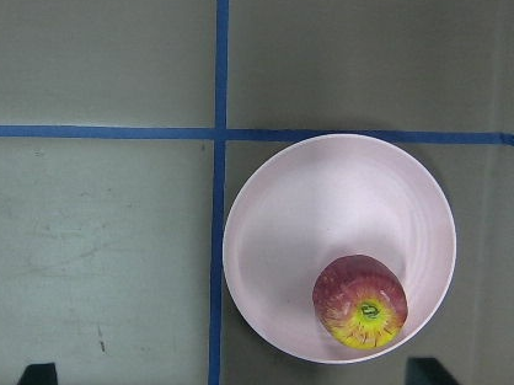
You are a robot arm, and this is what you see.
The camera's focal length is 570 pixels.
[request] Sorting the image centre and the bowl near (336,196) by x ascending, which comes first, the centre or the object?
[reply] The centre
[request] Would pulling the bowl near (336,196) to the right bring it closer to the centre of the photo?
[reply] No
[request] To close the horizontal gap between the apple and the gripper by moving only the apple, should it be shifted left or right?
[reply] Left
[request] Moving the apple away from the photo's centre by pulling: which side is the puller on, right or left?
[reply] Right
